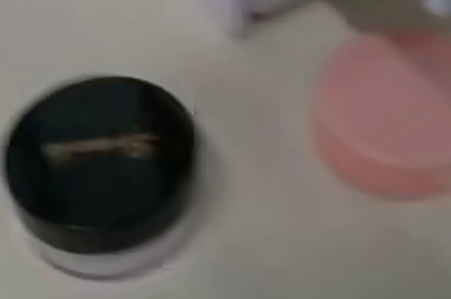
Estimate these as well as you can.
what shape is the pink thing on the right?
it's round, like a short, flat cylinder.
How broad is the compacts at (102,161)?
0.051 meters
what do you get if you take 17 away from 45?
you get 28
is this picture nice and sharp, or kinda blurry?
it's pretty blurry, with soft edges and not much fine detail.
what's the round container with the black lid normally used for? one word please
storage
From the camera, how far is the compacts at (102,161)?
0.202 meters
